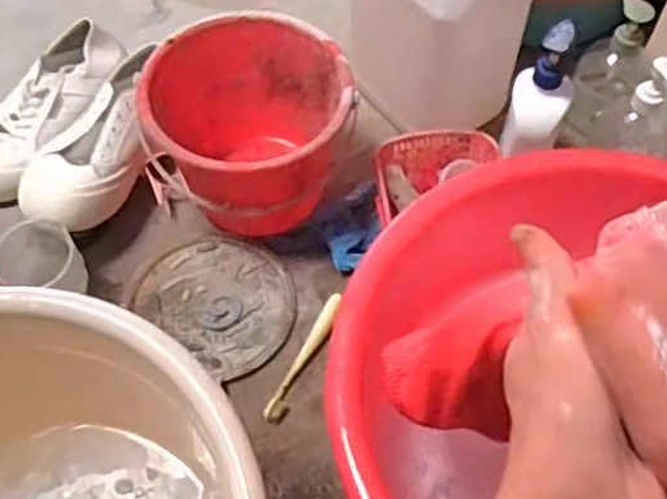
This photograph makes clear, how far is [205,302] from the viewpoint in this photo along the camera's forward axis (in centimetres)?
80.2

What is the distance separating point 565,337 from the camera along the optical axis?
0.273m

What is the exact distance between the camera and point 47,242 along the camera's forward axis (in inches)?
30.92

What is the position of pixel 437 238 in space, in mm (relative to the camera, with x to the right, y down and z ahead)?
(66, -7, 486)

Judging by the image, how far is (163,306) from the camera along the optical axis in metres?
0.798

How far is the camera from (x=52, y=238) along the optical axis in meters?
0.788

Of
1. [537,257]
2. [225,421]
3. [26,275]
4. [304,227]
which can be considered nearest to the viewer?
[537,257]

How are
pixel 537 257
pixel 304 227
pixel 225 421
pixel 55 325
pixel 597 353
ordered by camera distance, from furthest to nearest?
pixel 304 227 → pixel 55 325 → pixel 225 421 → pixel 537 257 → pixel 597 353

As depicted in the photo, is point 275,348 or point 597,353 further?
point 275,348

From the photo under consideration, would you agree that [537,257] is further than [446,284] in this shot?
No

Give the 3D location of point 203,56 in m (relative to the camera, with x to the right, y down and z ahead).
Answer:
(-0.134, -0.199, 0.794)

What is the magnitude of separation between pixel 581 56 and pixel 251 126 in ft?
1.278

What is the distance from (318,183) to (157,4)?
1.342 feet

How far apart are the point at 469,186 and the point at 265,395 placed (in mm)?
336

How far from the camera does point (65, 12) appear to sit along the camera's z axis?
1.014 metres

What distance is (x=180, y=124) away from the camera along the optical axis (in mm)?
781

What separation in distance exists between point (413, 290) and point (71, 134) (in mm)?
504

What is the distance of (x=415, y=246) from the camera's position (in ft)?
1.582

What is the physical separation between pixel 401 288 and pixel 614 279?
21.6cm

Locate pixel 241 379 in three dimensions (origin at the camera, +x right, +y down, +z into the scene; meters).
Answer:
(-0.091, 0.128, 0.756)

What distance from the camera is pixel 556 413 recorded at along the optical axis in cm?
25.7

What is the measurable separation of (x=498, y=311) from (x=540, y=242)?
0.037m

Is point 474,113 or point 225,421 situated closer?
point 225,421
